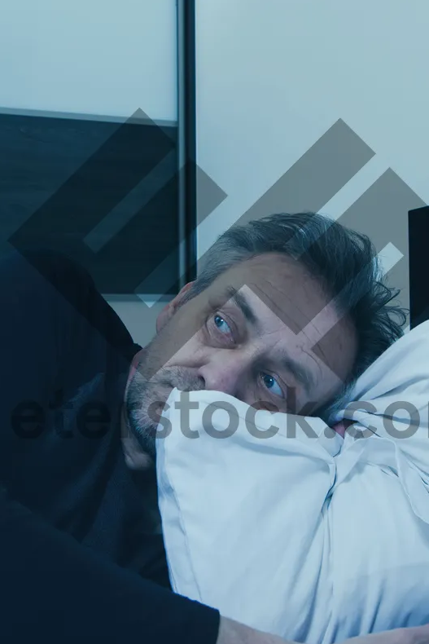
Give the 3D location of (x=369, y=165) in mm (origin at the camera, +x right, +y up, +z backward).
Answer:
(277, 280, -1350)

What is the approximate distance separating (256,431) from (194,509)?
0.37 feet

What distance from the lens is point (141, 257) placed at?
2.15 meters

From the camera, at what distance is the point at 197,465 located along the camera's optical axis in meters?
0.73

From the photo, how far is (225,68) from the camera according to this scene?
1950 millimetres

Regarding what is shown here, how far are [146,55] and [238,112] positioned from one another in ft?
1.51

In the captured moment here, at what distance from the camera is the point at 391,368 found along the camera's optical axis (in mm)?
897

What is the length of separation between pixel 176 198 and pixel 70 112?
376 millimetres

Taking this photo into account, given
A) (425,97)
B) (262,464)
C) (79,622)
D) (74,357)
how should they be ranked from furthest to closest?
(425,97) > (74,357) > (262,464) > (79,622)

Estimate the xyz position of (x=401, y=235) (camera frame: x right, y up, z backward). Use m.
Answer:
(0.32, 0.15, -1.28)

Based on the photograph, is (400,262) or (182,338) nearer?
(182,338)

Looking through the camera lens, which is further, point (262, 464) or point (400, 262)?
point (400, 262)

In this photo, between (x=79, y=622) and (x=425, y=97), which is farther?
(x=425, y=97)

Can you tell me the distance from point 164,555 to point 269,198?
103 cm

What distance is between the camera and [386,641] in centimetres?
60

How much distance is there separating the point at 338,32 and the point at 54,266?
820 mm

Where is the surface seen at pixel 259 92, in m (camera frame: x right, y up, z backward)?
(0.10, 0.53, -1.74)

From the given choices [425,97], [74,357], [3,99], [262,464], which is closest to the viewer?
[262,464]

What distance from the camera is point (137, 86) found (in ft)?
7.09

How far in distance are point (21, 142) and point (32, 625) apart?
166 centimetres

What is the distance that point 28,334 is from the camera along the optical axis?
0.81 metres

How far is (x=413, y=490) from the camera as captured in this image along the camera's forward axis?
2.46 feet

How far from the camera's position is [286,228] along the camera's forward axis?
3.63 ft
